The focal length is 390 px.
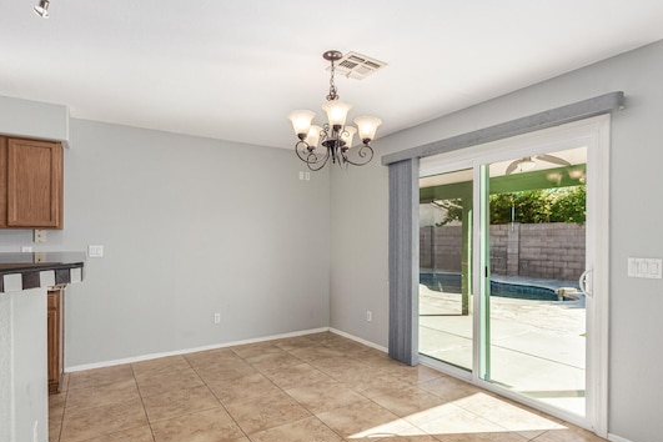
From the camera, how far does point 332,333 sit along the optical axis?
5.27m

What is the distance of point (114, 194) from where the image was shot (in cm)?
410

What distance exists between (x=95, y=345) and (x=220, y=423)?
2.03m

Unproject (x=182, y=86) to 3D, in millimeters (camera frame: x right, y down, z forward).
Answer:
(-1182, -1065, 3147)

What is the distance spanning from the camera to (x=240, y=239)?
485cm

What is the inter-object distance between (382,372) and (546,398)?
4.64 ft

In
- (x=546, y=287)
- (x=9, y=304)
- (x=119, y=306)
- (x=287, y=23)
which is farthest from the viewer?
(x=119, y=306)

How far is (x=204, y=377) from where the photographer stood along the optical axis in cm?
366

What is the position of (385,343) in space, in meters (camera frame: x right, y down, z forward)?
(0.62, 1.43, 4.51)

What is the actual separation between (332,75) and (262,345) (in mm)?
3314

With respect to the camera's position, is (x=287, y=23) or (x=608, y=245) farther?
(x=608, y=245)

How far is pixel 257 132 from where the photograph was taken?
448cm

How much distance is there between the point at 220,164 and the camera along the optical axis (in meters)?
4.74

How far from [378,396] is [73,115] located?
3886 millimetres

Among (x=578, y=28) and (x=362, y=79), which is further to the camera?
(x=362, y=79)

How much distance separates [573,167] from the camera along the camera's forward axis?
9.59 ft

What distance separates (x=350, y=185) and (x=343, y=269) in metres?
1.12

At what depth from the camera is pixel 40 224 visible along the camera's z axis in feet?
11.6

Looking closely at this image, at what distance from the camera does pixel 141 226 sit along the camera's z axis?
4.24 m

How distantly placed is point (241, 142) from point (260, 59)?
7.64ft

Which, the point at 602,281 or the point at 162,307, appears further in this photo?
the point at 162,307

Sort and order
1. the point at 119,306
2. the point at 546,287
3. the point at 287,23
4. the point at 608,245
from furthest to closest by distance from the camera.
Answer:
the point at 119,306 → the point at 546,287 → the point at 608,245 → the point at 287,23

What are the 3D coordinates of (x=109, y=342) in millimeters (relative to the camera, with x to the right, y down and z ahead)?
(-2317, 1270, 4022)
